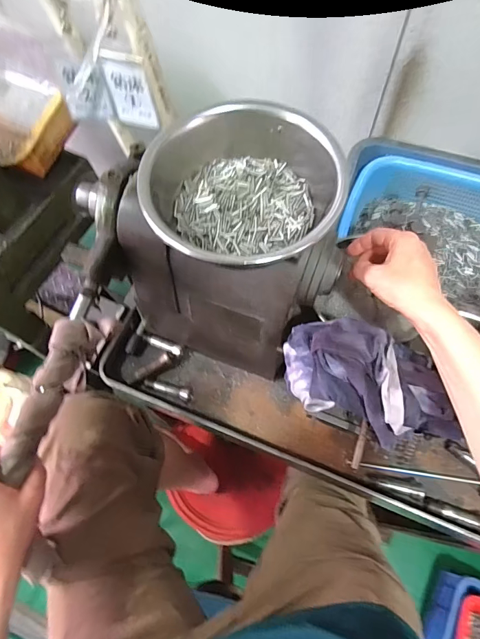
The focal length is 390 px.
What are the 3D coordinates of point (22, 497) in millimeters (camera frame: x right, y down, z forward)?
(-200, 164, 357)

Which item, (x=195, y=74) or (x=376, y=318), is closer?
(x=376, y=318)

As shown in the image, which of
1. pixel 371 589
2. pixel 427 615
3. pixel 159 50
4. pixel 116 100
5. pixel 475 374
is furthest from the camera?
pixel 427 615

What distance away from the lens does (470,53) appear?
0.59 m

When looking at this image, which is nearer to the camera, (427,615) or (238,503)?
(238,503)

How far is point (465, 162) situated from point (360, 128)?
252 millimetres

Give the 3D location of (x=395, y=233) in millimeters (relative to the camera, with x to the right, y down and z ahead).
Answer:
(151, -83, 375)

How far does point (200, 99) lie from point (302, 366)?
67.4 centimetres

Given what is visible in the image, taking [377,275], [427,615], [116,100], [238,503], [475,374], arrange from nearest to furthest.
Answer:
1. [475,374]
2. [377,275]
3. [116,100]
4. [238,503]
5. [427,615]

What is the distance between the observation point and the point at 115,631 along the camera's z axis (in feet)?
1.20

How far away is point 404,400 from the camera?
1.173 ft

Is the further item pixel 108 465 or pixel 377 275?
pixel 108 465

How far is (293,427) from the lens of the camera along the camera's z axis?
23.17 inches

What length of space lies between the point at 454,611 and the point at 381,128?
3.624 feet

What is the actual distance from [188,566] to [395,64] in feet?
3.98

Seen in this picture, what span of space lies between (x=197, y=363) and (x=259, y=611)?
34.2 cm

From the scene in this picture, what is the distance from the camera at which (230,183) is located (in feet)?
1.30

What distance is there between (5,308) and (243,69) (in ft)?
2.16

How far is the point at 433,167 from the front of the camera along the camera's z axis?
0.59 meters

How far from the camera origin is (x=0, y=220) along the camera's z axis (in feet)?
2.43

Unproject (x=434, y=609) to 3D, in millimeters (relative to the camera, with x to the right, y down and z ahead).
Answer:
(498, 741, 991)

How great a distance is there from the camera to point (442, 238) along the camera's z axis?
0.63 meters
